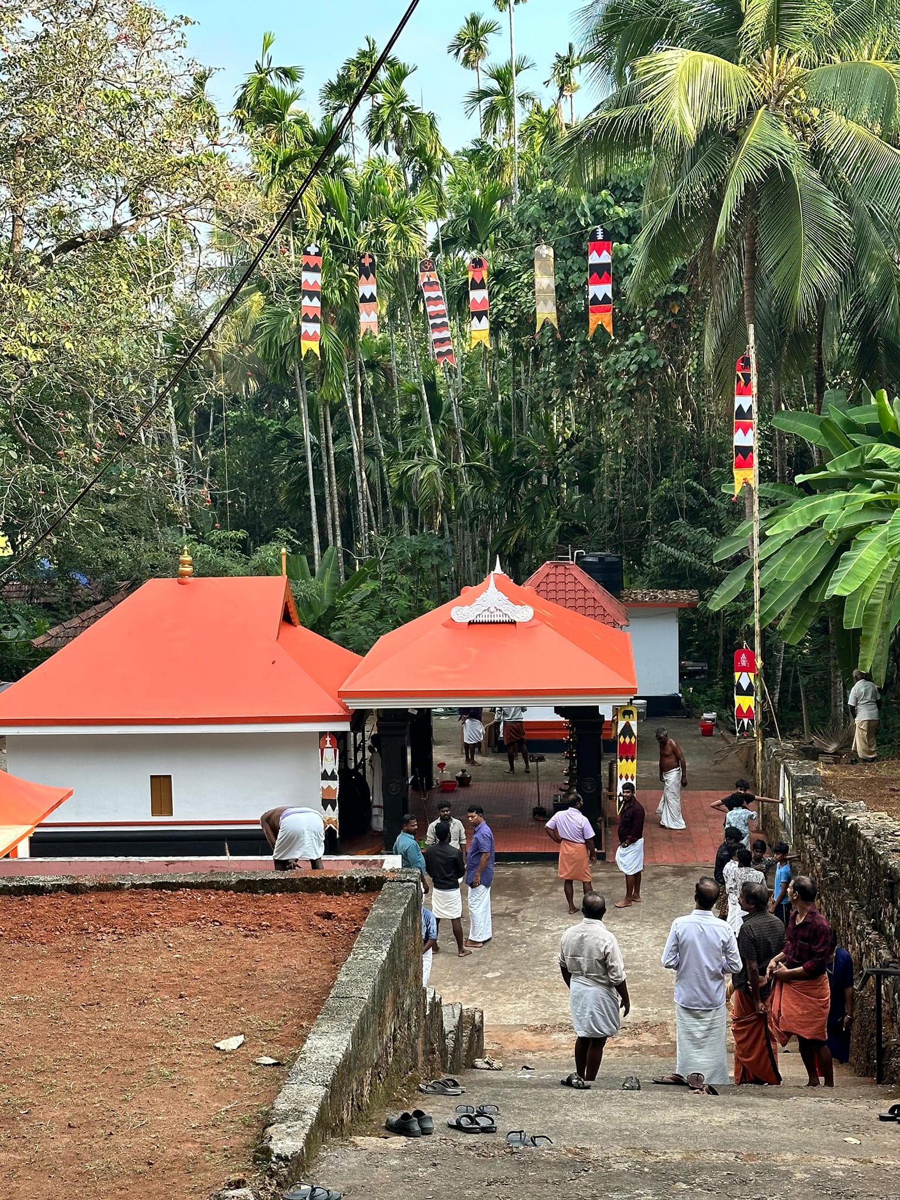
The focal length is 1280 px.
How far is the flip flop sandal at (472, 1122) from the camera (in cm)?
534.8
